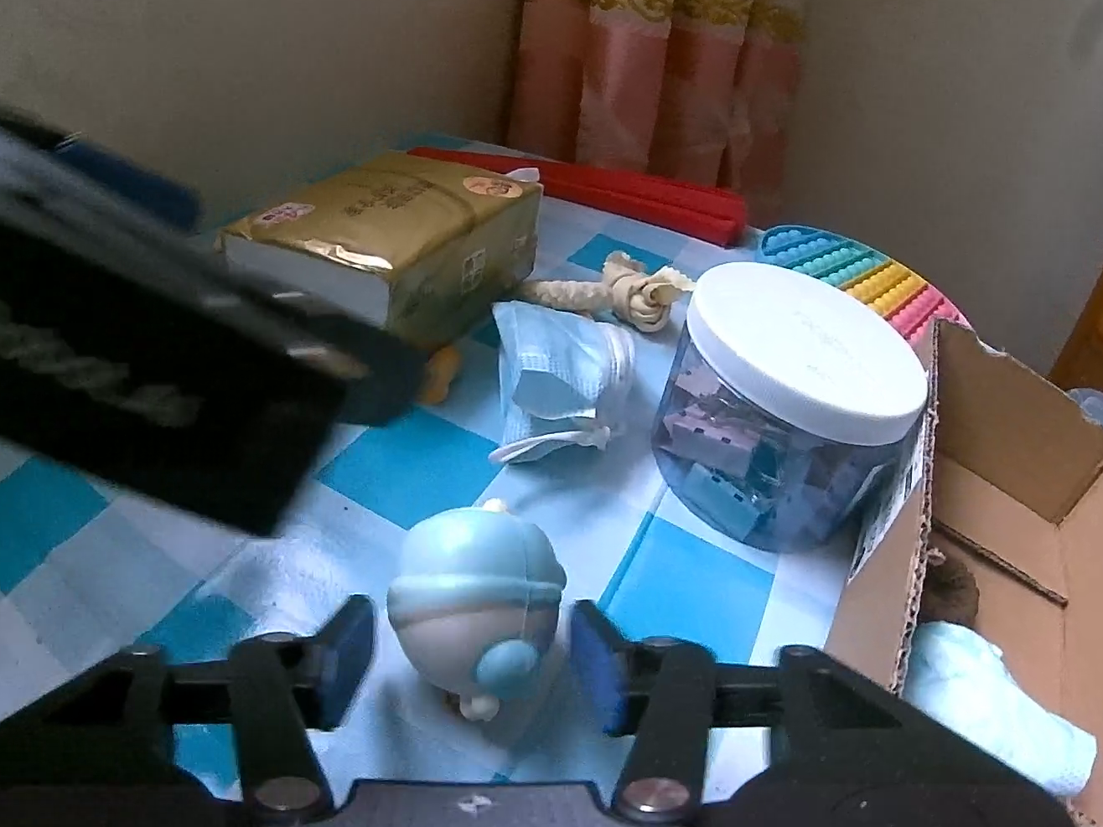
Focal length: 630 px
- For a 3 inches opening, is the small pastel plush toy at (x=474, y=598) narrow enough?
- Yes.
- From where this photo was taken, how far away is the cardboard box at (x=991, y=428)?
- The estimated depth of the cardboard box at (x=991, y=428) from the camera is 8.9 inches.
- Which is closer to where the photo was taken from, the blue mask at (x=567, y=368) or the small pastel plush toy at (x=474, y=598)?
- Between the blue mask at (x=567, y=368) and the small pastel plush toy at (x=474, y=598), the one more in the foreground is the small pastel plush toy.
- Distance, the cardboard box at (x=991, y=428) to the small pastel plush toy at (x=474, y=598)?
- The estimated distance from the small pastel plush toy at (x=474, y=598) to the cardboard box at (x=991, y=428) is 10.6 inches.
